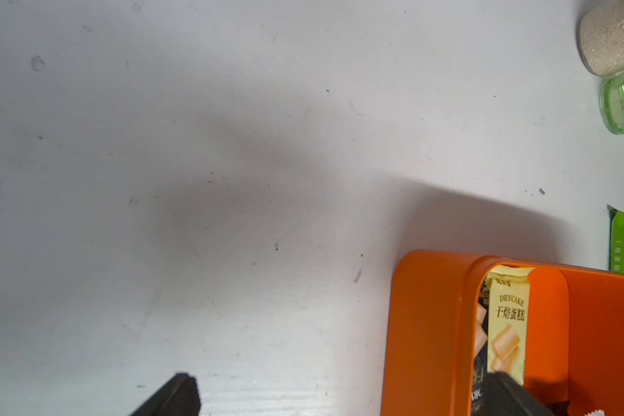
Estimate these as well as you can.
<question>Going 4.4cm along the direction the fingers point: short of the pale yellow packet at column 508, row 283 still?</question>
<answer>Yes.</answer>
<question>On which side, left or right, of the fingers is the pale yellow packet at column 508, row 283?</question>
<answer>right</answer>
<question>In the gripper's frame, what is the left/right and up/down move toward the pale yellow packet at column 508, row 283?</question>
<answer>Right 11.2cm and down 4.8cm.</answer>
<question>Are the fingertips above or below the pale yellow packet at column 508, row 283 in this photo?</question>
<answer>Below.</answer>
